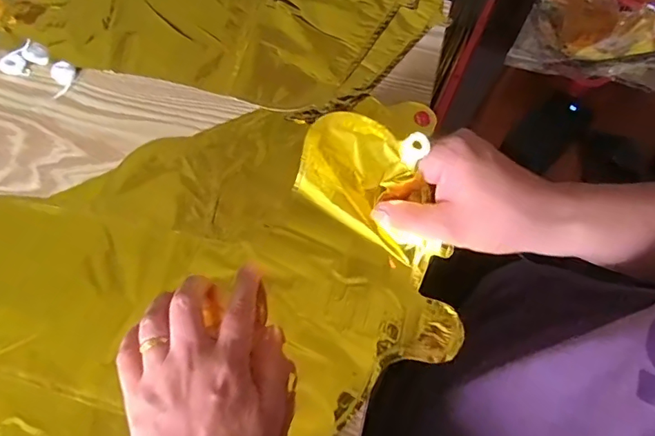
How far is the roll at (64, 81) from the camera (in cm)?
45.7
